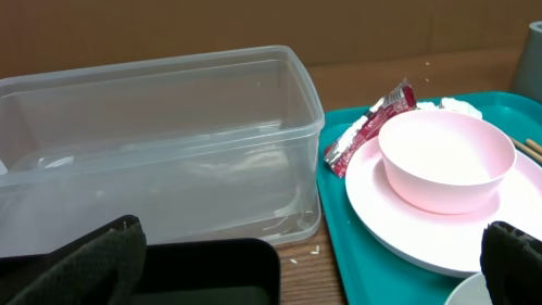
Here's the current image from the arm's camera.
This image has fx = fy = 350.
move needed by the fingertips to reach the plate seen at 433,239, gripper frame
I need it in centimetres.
9.7 cm to the right, 14.7 cm down, 14.0 cm forward

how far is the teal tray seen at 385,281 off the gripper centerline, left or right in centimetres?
5.3 cm to the right

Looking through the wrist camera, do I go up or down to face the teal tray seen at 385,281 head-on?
Down

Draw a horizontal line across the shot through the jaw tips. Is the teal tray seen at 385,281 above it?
No

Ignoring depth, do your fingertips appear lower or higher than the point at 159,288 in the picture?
Higher

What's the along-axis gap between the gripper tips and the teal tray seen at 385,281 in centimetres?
10.9 cm

